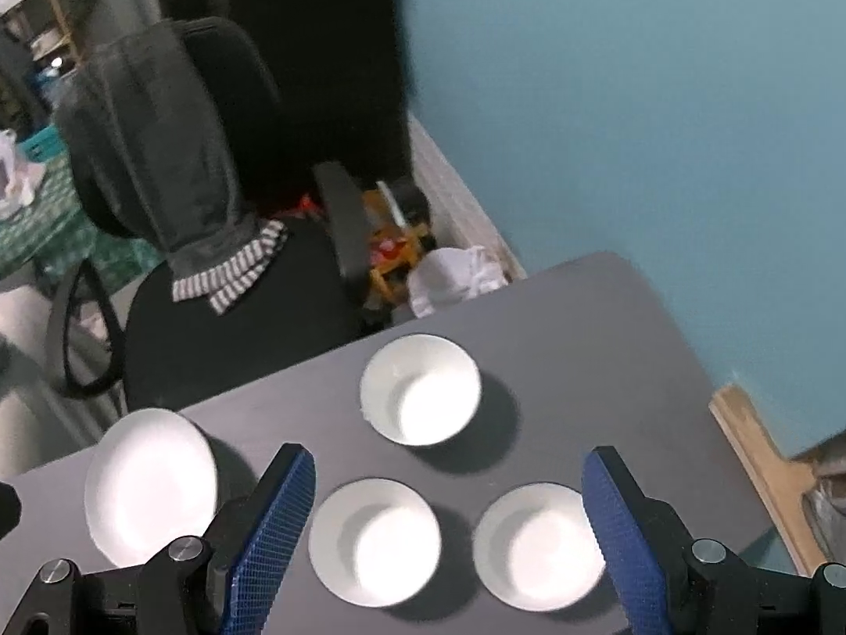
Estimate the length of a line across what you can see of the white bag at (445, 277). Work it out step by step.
Physical size ~ 18.3 cm
Edges: (409, 291), (494, 259)
Size in the image = sqrt((494 - 409)**2 + (291 - 259)**2) = 91 px
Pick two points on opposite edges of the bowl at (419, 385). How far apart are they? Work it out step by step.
Physical size ~ 10.6 cm
Edges: (421, 334), (421, 446)
Size in the image = 446 - 334 = 112 px
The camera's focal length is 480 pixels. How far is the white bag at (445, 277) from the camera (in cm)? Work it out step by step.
Distance = focal length * physical size / size in the image = 480 * 18.3 / 91 = 96.5 cm
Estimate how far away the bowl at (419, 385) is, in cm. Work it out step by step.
Distance = focal length * physical size / size in the image = 480 * 10.6 / 112 = 45.4 cm
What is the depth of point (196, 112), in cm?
67.2
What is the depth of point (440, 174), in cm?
111.0
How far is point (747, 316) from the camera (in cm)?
38.9
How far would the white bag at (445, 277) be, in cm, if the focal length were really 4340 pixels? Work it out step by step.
Distance = focal length * physical size / size in the image = 4340 * 18.3 / 91 = 872.8 cm
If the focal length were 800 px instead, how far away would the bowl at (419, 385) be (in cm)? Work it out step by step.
Distance = focal length * physical size / size in the image = 800 * 10.6 / 112 = 75.7 cm
